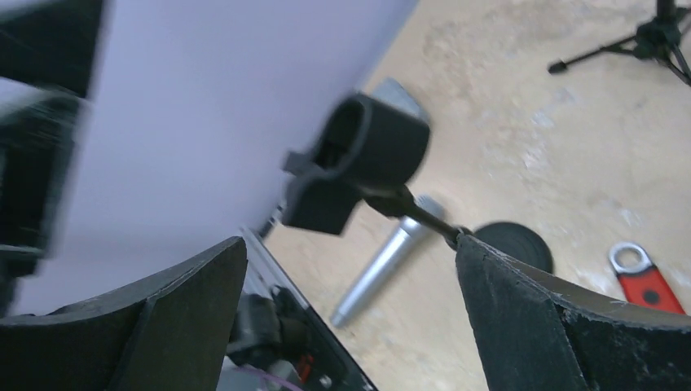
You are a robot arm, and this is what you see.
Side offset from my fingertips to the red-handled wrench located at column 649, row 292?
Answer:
27.9 cm to the right
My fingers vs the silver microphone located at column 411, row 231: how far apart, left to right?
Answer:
8.2 cm to the right
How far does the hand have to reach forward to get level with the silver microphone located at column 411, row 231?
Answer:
21.7 cm
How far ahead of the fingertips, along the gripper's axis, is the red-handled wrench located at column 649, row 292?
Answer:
7.8 cm
